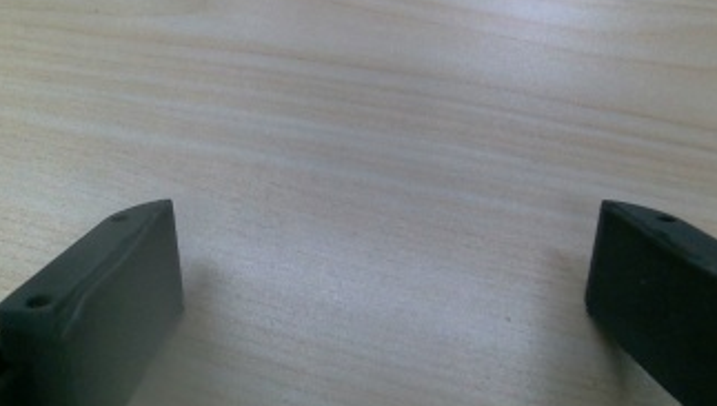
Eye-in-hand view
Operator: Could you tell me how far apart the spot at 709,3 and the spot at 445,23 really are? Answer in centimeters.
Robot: 8.2 centimeters.
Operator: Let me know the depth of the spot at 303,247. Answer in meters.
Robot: 0.108 meters.
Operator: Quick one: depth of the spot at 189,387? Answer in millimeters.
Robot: 94 millimeters.
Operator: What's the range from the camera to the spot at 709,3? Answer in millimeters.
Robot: 148 millimeters.
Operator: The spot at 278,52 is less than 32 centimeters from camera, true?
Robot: Yes.
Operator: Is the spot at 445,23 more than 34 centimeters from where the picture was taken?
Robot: No.
